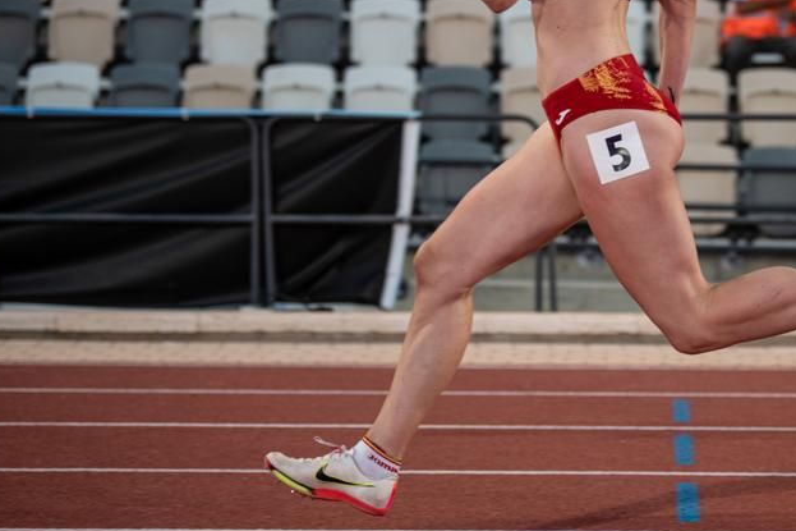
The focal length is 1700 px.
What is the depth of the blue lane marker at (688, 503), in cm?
547.3
